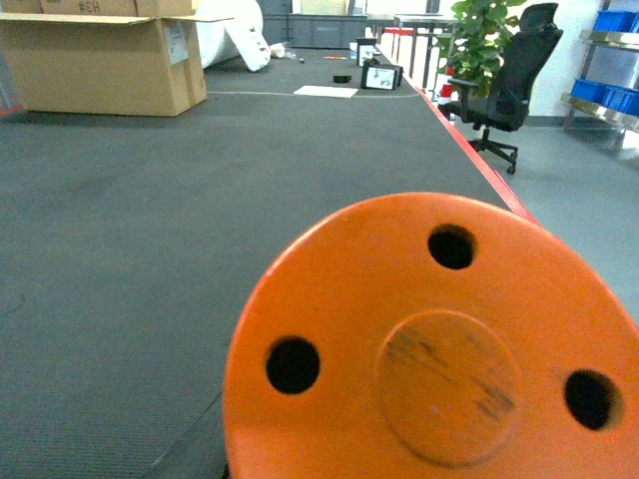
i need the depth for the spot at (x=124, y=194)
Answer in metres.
0.699 m
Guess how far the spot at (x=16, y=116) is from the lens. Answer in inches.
44.2 in
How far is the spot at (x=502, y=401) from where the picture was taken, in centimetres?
6.9 cm
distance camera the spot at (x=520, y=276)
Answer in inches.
3.0 in
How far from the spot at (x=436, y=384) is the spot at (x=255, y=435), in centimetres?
3.3 cm
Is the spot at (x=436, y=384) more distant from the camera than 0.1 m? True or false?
false
